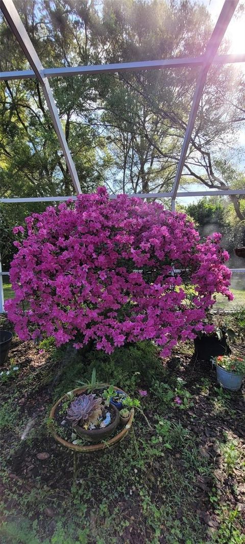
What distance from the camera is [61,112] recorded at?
5566mm

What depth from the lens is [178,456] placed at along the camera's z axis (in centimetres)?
139

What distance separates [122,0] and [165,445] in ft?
16.9

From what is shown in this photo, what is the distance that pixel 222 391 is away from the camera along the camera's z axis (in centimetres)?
194

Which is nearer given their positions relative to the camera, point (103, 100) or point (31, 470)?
point (31, 470)

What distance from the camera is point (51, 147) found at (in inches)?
253

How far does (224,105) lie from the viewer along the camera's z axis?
16.0 feet

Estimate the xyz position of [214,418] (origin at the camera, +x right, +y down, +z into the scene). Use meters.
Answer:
(0.64, 1.02, 1.68)

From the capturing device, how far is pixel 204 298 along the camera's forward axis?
205cm

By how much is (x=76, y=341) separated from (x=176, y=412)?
949 mm

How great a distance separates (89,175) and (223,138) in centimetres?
348

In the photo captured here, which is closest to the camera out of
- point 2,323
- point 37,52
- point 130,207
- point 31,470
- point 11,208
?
point 31,470

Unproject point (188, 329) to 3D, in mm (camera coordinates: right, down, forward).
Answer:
(518, 452, 1891)

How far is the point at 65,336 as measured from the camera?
5.56ft

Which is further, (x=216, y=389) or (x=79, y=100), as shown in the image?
(x=79, y=100)

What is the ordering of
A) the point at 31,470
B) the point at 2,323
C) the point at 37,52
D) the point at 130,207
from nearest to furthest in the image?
the point at 31,470
the point at 130,207
the point at 2,323
the point at 37,52

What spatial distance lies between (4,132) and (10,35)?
139 inches

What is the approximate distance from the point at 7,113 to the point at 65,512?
29.2 feet

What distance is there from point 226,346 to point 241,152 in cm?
495

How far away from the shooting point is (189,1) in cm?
288

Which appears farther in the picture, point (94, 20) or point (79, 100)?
point (79, 100)

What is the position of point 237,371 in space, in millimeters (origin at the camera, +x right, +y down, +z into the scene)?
(906, 791, 1906)

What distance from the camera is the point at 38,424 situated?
159 centimetres
